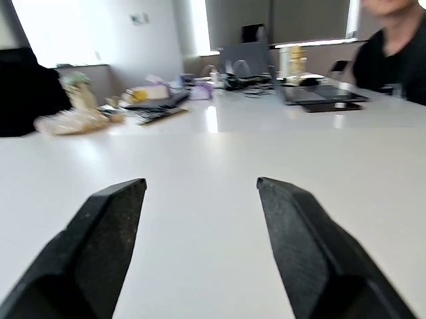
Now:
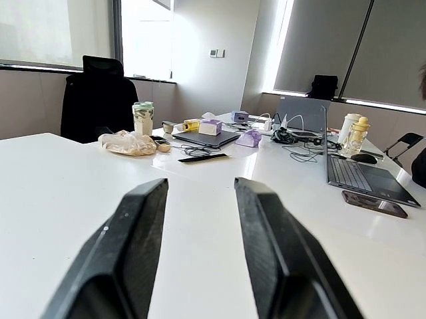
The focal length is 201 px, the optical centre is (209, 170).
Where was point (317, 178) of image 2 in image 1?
[276, 104]
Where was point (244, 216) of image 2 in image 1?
on the gripper
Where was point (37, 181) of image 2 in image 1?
out of view
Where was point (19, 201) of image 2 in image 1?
out of view
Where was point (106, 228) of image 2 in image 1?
on the gripper
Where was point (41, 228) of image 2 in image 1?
out of view
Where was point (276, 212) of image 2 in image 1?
on the gripper
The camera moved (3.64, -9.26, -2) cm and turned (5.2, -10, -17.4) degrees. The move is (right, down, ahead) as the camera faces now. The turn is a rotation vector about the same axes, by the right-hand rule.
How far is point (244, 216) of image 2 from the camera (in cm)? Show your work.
Same point in image 1: it moves with the camera, so can't triangulate
Depth by eye: about 8.2 cm
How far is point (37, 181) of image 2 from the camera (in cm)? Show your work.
Same point in image 1: out of view, so can't triangulate
Depth by eye: about 45.7 cm
